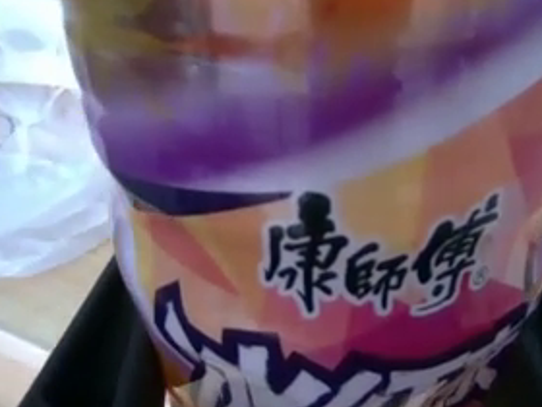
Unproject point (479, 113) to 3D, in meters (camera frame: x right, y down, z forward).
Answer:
(0.021, -0.009, 0.064)

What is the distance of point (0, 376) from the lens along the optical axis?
37.3 cm

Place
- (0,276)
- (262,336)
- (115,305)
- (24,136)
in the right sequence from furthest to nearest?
(24,136)
(0,276)
(115,305)
(262,336)

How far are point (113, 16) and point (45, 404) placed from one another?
0.162 feet

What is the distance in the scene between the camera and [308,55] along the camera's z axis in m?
0.059

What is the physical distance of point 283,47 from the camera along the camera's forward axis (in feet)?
0.193

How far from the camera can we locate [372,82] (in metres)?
0.060

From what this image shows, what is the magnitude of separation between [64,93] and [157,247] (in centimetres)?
53.9

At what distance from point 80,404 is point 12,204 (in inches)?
11.21

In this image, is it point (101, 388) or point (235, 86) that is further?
point (101, 388)

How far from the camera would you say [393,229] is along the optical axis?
0.226 feet

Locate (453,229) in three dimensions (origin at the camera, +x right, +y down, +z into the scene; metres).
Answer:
(0.020, 0.003, 0.071)

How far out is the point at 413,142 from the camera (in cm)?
6.4

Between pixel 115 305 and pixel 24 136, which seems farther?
pixel 24 136

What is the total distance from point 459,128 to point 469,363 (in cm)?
3.7

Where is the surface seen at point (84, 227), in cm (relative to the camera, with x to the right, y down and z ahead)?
(-11.4, 1.5, 39.0)

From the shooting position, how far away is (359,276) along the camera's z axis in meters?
0.072

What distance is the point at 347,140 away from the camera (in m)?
0.063

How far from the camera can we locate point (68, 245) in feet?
1.269

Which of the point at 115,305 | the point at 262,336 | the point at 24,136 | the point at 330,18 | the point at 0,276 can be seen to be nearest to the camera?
the point at 330,18

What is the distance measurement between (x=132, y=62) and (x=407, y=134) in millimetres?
29

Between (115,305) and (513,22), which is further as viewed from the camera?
(115,305)
